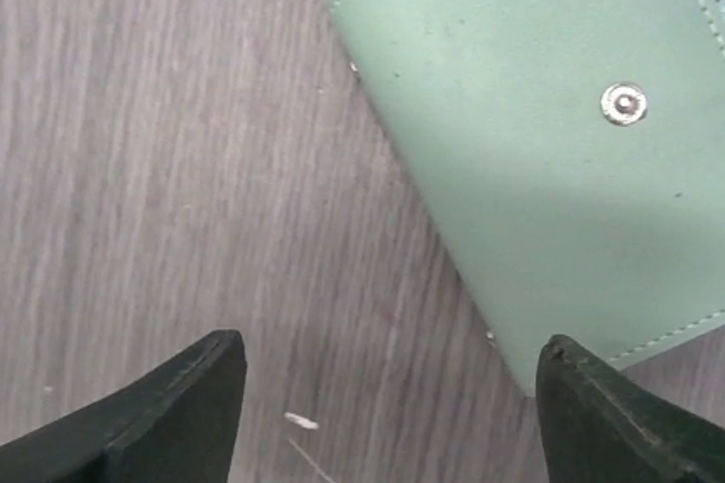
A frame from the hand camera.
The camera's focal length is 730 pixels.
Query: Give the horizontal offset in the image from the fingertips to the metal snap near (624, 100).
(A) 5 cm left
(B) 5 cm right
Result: B
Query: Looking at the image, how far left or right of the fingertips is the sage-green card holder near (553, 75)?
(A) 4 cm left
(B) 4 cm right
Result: B
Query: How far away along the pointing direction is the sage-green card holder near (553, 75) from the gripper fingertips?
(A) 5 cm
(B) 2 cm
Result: A
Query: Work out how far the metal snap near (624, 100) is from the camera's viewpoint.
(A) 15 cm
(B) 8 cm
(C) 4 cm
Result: A
